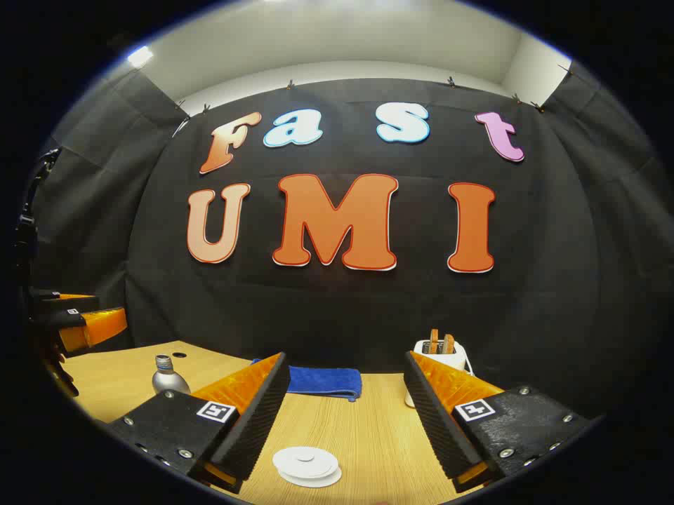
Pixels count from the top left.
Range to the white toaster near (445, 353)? 42 centimetres or so.
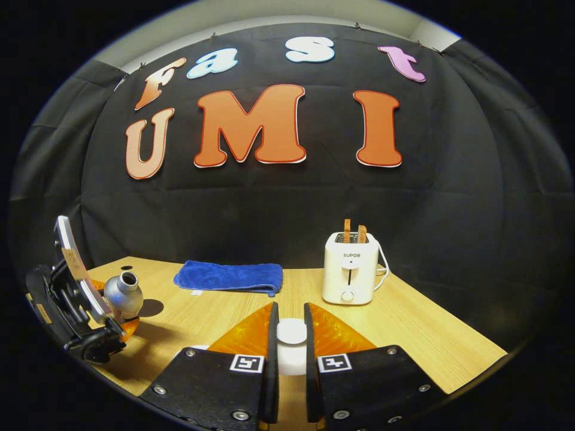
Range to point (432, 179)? 50 centimetres or so.
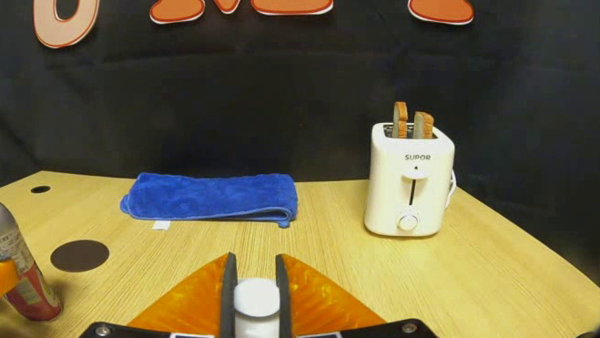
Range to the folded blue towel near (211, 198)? 52 centimetres or so.
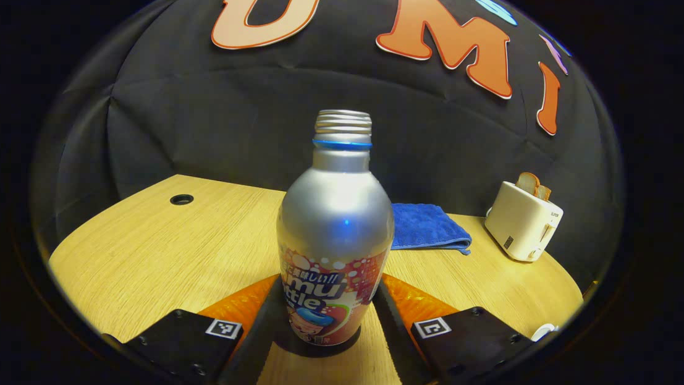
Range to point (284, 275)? 10 centimetres or so.
